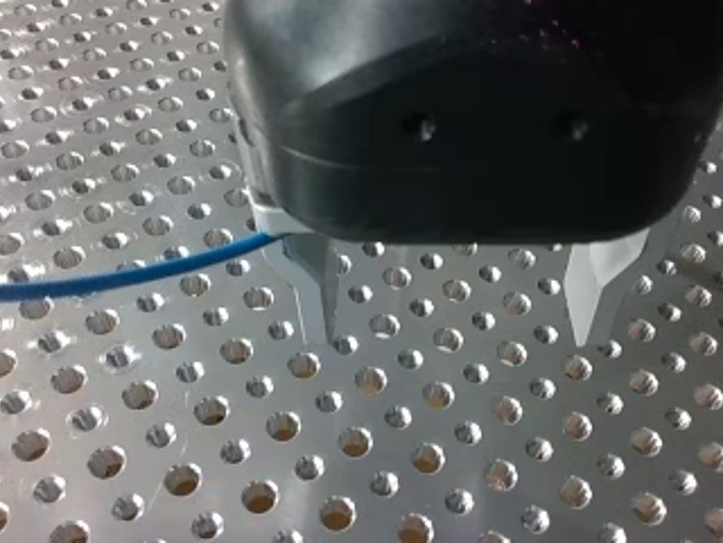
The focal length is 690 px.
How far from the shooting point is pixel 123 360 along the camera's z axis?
20.2cm

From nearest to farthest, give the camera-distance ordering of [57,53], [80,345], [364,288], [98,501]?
[98,501], [80,345], [364,288], [57,53]

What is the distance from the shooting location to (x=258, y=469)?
0.591 ft

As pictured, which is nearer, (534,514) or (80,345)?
(534,514)

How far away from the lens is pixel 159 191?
24.1 centimetres

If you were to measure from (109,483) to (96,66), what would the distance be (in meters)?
0.17

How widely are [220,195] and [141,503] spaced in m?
0.11

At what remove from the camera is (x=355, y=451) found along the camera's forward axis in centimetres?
18.8

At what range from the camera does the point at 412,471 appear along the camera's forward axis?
0.596 feet

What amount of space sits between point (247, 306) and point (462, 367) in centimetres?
6.8

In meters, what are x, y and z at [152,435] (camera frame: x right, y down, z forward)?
(-0.055, 0.044, 0.186)

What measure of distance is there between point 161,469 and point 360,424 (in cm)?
5.3

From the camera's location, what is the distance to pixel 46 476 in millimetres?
176

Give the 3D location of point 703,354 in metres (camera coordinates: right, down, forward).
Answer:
(0.108, 0.026, 0.212)

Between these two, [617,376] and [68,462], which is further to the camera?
[617,376]

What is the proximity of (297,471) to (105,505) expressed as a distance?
0.05 m

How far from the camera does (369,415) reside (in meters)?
0.19

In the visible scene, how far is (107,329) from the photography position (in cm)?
21.1

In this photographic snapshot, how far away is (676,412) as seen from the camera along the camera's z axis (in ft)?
0.65

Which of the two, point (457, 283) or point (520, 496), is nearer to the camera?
point (520, 496)

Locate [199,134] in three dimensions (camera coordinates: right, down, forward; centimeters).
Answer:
(-6.0, -5.1, 26.0)

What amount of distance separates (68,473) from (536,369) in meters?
0.13

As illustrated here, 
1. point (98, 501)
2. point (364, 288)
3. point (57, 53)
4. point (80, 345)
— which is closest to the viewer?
point (98, 501)
